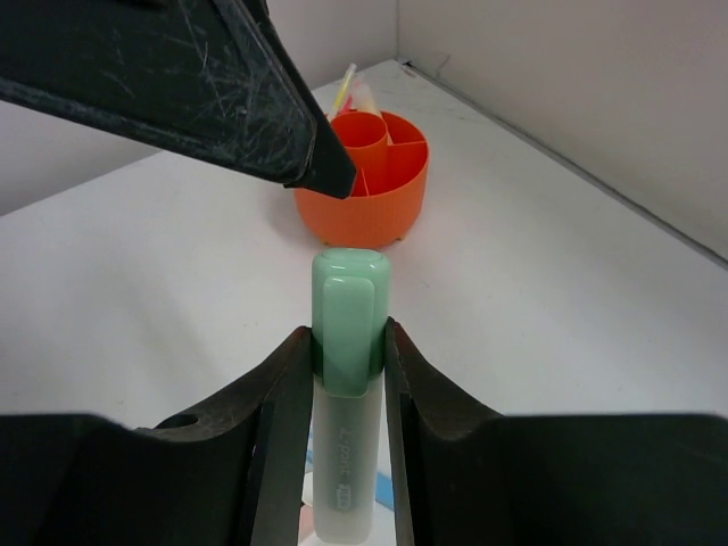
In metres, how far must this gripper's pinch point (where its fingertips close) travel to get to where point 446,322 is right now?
0.313

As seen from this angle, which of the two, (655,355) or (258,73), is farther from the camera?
(655,355)

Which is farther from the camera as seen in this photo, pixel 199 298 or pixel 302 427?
pixel 199 298

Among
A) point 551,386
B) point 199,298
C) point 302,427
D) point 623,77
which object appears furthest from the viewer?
point 623,77

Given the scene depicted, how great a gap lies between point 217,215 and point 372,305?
460mm

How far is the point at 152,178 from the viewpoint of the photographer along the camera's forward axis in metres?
0.588

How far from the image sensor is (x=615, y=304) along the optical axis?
459 mm

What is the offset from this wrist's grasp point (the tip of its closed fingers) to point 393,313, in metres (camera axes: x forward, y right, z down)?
(0.308, 0.032, 0.019)

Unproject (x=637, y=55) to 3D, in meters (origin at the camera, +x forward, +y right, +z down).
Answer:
(0.483, 0.295, -0.240)

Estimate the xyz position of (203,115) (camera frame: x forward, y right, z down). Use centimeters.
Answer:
(8.4, -3.1, -3.0)

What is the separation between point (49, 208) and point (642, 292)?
700mm

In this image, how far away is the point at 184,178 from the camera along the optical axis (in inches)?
23.11

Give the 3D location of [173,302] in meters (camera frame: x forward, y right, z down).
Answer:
(0.469, -0.202, 0.027)

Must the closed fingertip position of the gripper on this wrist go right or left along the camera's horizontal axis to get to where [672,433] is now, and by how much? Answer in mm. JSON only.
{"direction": "right", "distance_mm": 28}

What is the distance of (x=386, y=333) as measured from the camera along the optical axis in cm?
13.3

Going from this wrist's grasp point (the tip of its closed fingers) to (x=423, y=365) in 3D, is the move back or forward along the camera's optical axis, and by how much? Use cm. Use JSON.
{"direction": "back", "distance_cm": 4.5}

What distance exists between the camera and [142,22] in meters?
0.078

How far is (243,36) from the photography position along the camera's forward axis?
81mm

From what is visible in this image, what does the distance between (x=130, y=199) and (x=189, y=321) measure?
216 mm

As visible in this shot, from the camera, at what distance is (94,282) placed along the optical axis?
0.485m

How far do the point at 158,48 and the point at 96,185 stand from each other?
0.598 m

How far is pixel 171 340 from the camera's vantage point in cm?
44.1

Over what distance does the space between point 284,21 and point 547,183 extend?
1.443ft

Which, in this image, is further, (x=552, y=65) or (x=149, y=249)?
(x=552, y=65)

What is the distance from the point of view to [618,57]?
501mm

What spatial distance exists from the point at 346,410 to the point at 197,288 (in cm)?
37.8

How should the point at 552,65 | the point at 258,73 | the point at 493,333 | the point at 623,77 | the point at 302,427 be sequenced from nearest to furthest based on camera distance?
the point at 258,73, the point at 302,427, the point at 493,333, the point at 623,77, the point at 552,65
